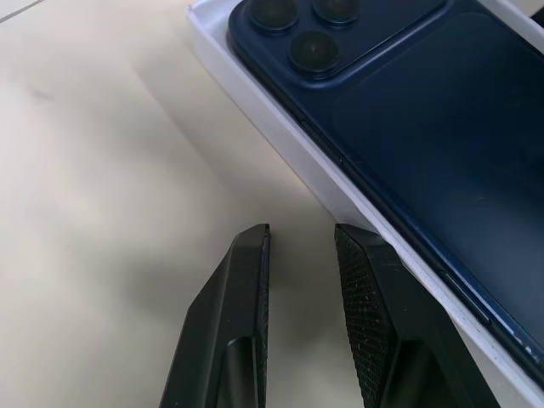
What's the depth of pixel (x=439, y=293) in this frame? Give it in centimetres. Digits only.
8.0
Could you estimate how far pixel (x=190, y=192) is from the camera? Give it in centimetres. Digits only.
10.5
Which sits closer to the camera, pixel (x=196, y=326) or pixel (x=202, y=45), in this frame?
pixel (x=196, y=326)
Give me the direct distance from pixel (x=202, y=45) to pixel (x=309, y=76). Give it in centimetres. Digits only.
3.8
Does pixel (x=23, y=99) sit beyond the 20 cm mark from the camera? (Y/N)
N
What's the distance to pixel (x=309, y=76) from the camera position? Give it in centimetres. Digits only.
9.4
please estimate depth for pixel (x=283, y=293)
Give it in centimetres. Digits only.
9.5
